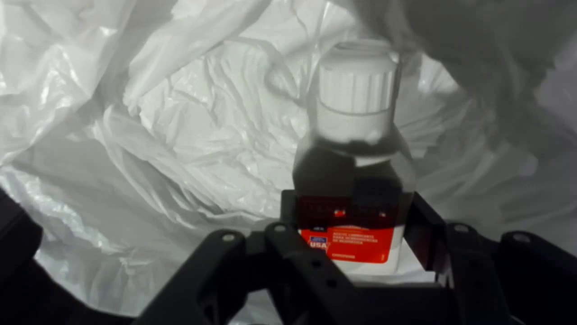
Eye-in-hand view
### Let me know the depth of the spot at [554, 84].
6 inches

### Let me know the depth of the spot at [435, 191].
7 inches

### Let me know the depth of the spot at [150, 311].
3 inches

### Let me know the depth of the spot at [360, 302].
3 inches

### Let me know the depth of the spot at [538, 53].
6 inches

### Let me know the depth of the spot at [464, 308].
3 inches

